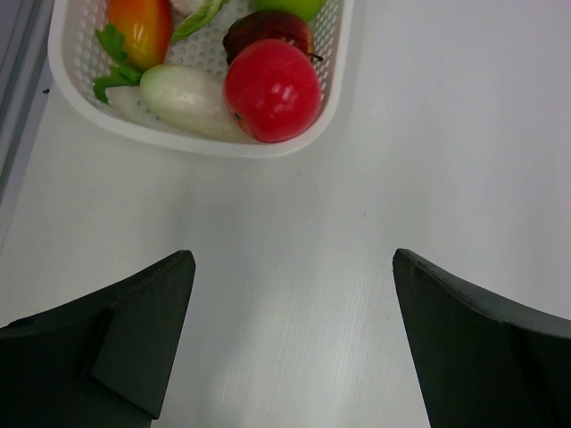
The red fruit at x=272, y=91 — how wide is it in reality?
About 7.4 cm.
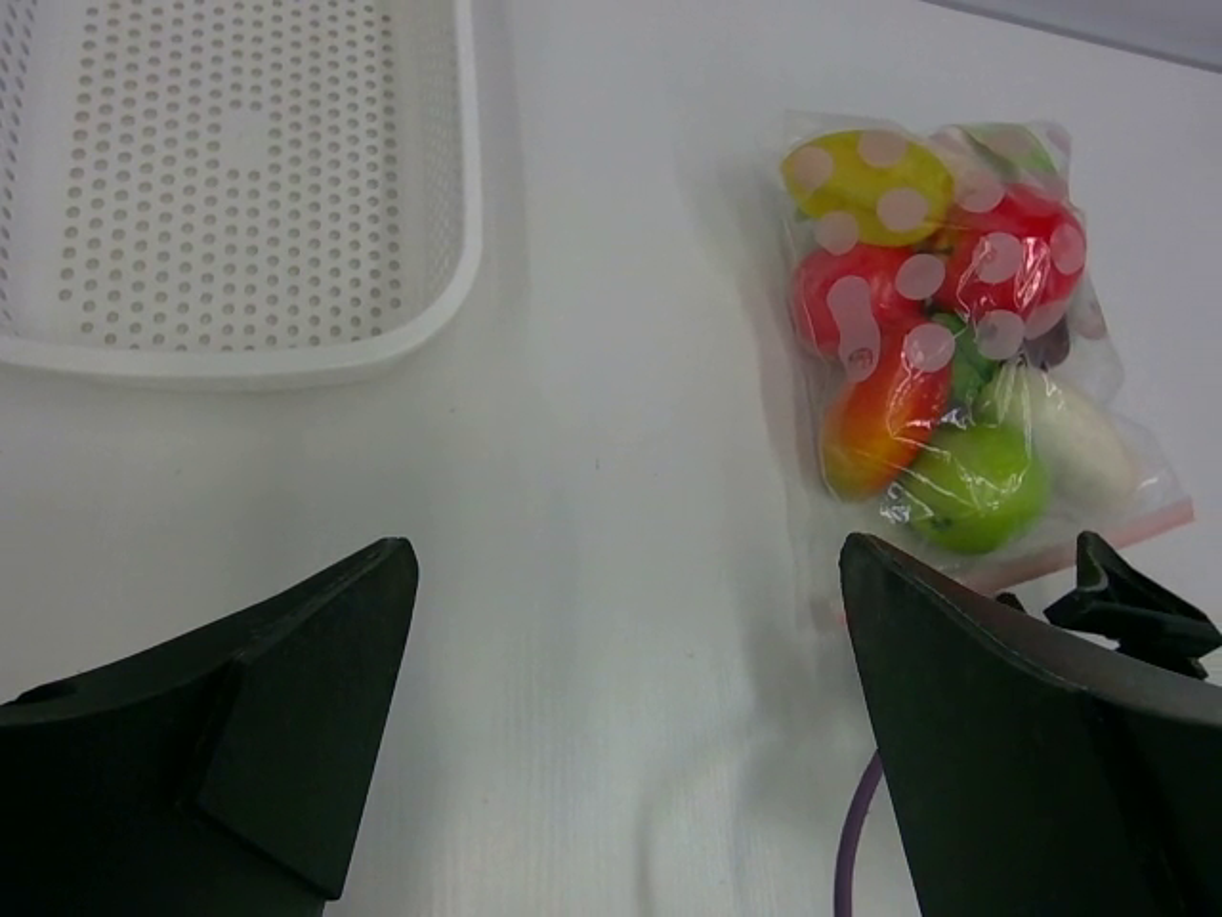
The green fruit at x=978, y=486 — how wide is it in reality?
About 8.4 cm.
